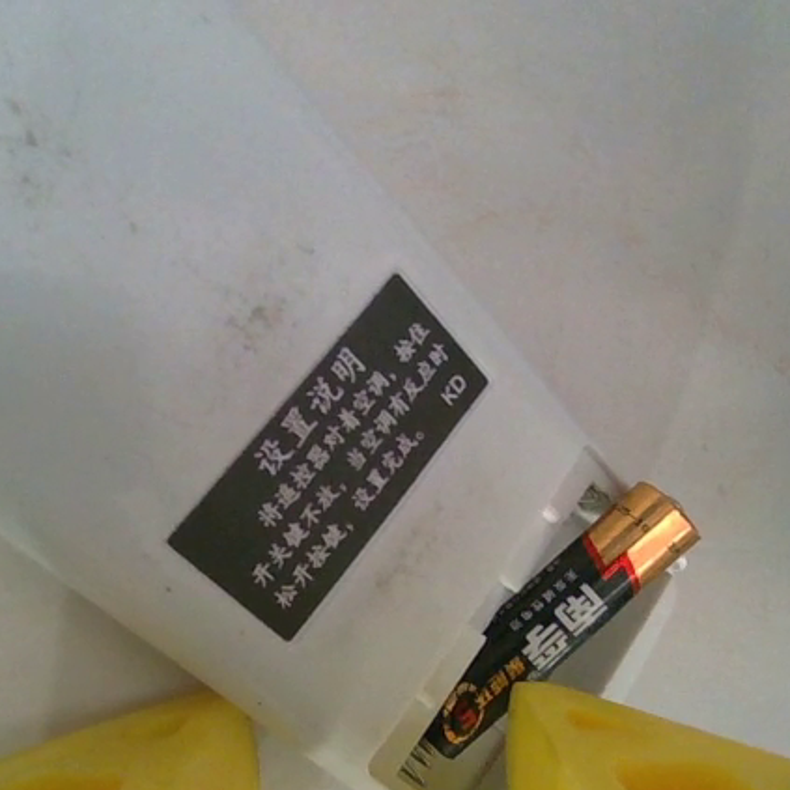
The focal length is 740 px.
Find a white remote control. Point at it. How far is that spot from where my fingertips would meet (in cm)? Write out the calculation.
Where the fingertips would meet: pixel (371, 720), depth ≈ 9.4 cm
White remote control: pixel (135, 338), depth ≈ 6.7 cm
Ahead = object depth - fingertip depth = 6.7 - 9.4 = -2.7 cm
Right of the fingertips ≈ -2.2 cm
Down from the fingertips ≈ -4.5 cm
Straight-line distance = √(ahead² + right² + down²) = √((-2.7)² + (-2.2)² + (-4.5)²) = 5.7 cm
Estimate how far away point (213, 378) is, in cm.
7.1
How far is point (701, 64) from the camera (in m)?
0.126
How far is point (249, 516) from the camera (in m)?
0.073
